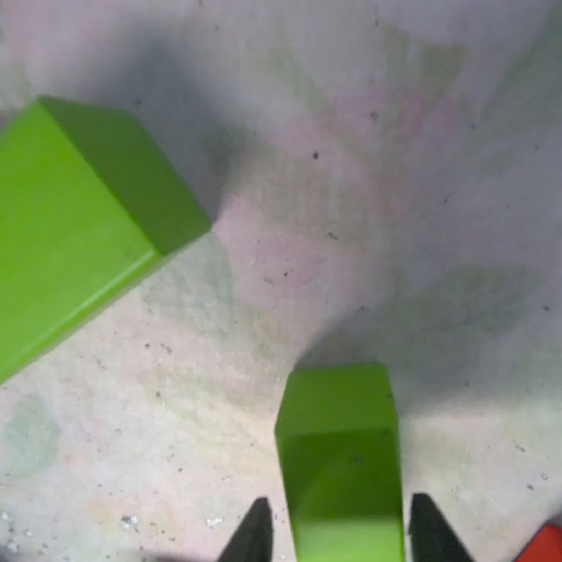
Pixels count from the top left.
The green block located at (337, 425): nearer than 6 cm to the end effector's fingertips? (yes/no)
Yes

